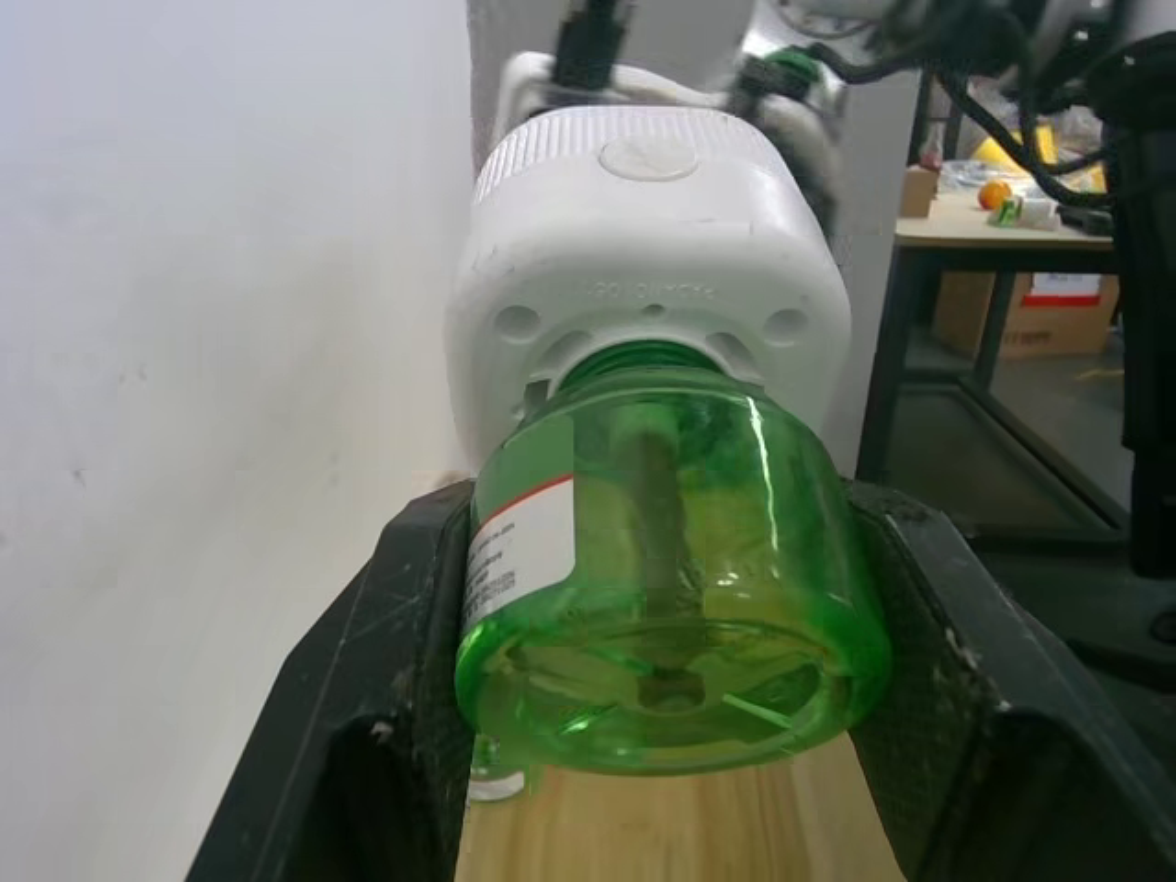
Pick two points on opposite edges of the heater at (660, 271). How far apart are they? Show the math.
Real size: about 4.8 cm
Endpoints: (451, 297), (829, 250)
Apparent size = sqrt((829 - 451)^2 + (297 - 250)^2) = 381 px
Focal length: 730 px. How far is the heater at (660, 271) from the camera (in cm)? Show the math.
Distance from the camera = focal length * real size / apparent size = 730 * 4.8 / 381 = 9.2 cm
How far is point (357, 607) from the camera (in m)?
0.068
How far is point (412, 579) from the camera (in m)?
0.070
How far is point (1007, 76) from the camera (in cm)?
30.4
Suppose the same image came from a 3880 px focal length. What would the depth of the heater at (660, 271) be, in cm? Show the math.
Distance from the camera = focal length * real size / apparent size = 3880 * 4.8 / 381 = 48.9 cm
